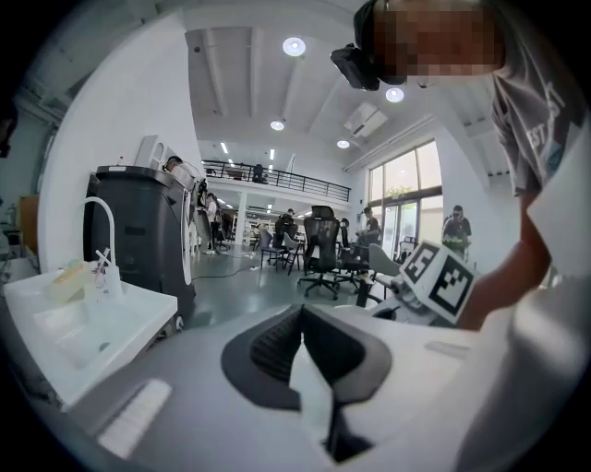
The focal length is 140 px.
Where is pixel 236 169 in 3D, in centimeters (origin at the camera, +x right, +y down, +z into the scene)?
(-288.8, -311.7, 578.9)

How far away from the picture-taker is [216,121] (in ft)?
15.710

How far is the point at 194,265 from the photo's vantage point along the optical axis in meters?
2.230

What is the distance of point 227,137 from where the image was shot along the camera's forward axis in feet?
17.290

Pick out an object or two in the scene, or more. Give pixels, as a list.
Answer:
- dark machine (138, 230)

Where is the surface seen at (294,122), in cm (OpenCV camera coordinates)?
(-23.8, -527.7, 537.9)

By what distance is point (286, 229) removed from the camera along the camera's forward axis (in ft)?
10.129

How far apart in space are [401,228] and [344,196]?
345.7 centimetres

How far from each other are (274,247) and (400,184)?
5235 millimetres

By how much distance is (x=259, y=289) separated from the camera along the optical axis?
1808 millimetres

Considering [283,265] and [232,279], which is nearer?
[232,279]

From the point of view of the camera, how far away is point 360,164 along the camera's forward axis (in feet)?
20.212

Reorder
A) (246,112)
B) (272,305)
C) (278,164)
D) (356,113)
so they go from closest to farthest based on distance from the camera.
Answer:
(272,305) < (356,113) < (246,112) < (278,164)

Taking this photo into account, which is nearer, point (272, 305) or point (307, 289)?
point (272, 305)

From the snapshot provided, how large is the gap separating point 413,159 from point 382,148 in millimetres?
1310

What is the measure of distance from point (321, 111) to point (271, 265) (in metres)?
6.047

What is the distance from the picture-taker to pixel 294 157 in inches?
248.17

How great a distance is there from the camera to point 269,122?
539.9 cm
